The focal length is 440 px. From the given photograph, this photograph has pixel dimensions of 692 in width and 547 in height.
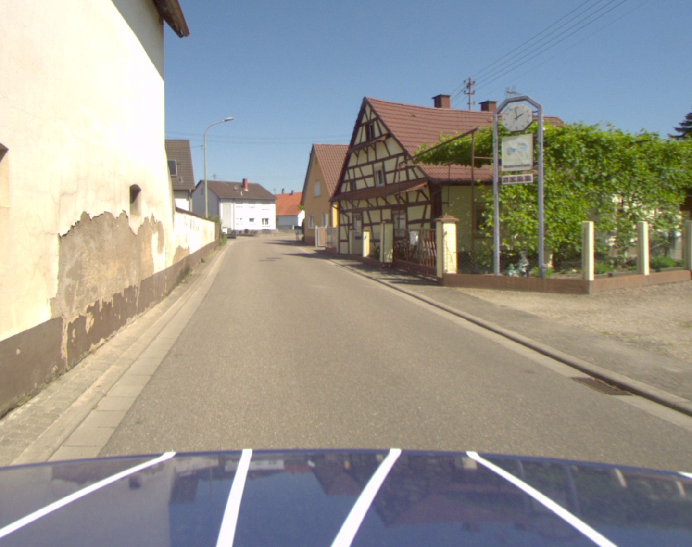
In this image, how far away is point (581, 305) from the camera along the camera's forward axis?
985cm

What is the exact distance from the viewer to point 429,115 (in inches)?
826

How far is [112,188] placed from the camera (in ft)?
17.1

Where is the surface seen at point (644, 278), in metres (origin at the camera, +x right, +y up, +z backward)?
(6.34, -0.02, -11.55)

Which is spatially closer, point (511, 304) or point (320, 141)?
point (511, 304)

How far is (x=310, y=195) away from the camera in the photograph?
121 feet

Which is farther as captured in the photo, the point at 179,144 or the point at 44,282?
the point at 179,144

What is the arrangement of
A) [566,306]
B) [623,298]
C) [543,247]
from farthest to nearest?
[543,247]
[623,298]
[566,306]

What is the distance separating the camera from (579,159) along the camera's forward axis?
13279 millimetres

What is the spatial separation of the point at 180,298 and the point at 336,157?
26.9 m

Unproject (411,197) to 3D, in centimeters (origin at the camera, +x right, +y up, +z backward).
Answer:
(238, 309, -1834)

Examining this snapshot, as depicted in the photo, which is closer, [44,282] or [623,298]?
[44,282]

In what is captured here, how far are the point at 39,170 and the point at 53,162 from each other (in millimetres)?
322

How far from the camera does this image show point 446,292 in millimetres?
11146

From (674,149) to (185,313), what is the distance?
51.0 ft

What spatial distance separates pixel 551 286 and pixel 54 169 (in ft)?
32.3

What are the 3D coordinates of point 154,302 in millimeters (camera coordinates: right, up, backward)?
(-3556, -559, -7586)

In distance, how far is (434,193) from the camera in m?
17.3

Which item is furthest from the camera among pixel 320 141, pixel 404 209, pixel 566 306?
pixel 320 141

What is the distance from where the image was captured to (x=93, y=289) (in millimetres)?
4712

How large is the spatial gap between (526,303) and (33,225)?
9175 mm

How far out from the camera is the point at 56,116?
11.8ft

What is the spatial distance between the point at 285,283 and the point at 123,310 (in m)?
6.69
